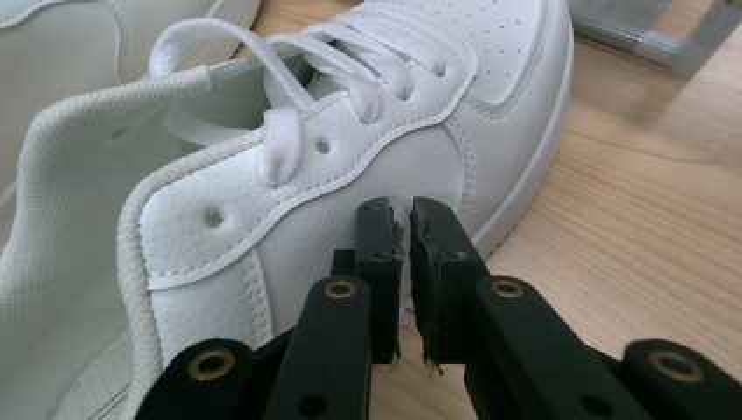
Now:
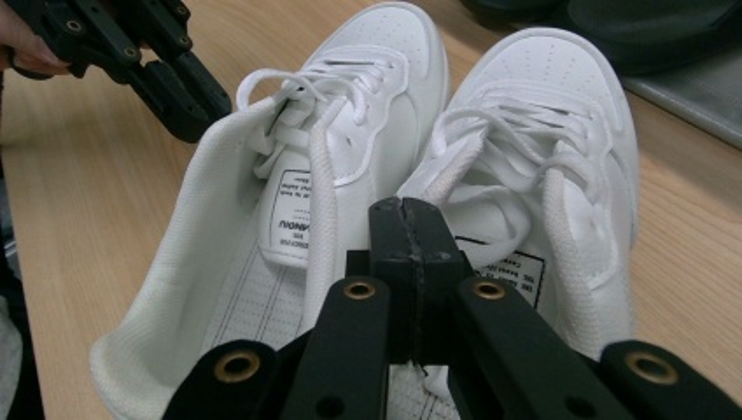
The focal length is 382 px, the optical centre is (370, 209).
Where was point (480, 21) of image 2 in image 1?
out of view
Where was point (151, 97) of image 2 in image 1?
moved
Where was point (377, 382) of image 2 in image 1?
on the gripper
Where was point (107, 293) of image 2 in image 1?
out of view
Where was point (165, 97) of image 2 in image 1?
moved
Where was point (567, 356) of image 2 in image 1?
on the gripper
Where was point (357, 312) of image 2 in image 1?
on the gripper
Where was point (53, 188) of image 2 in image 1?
out of view
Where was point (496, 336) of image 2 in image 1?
on the gripper
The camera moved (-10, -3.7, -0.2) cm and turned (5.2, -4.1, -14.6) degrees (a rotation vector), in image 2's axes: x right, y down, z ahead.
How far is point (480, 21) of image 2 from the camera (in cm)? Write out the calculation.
Same point in image 1: out of view, so can't triangulate
Depth by eye ≈ 31.3 cm
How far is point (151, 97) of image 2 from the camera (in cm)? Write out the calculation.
Same point in image 1: it moved, so can't triangulate
Depth by eye ≈ 19.7 cm
